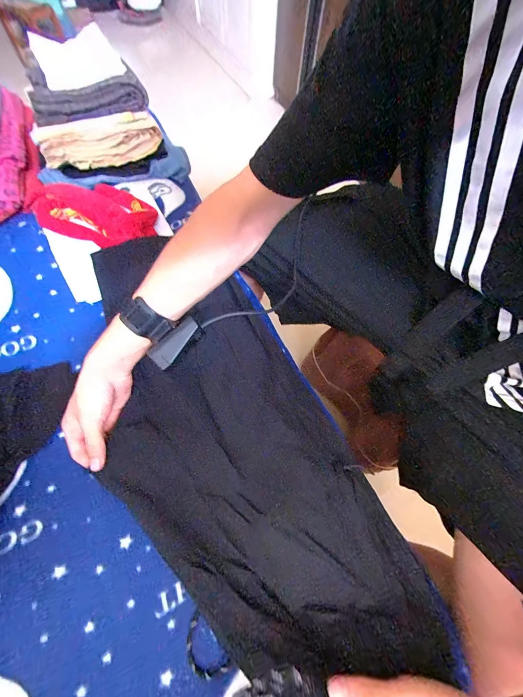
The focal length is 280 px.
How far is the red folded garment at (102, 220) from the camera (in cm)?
51.2
